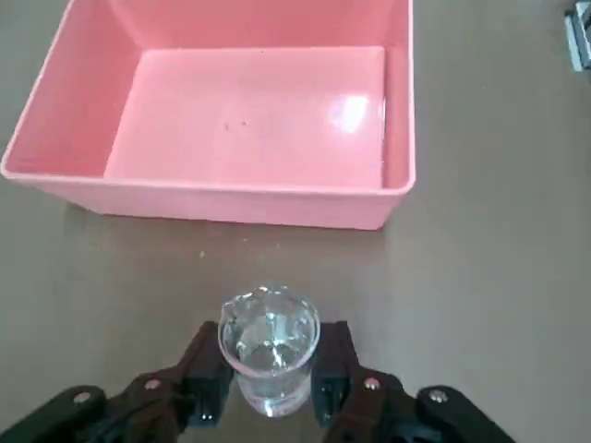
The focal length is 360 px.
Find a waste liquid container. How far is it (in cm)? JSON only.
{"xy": [248, 199], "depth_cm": 27.5}
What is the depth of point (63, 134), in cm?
33.2
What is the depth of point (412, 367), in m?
0.29
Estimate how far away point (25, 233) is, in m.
0.38
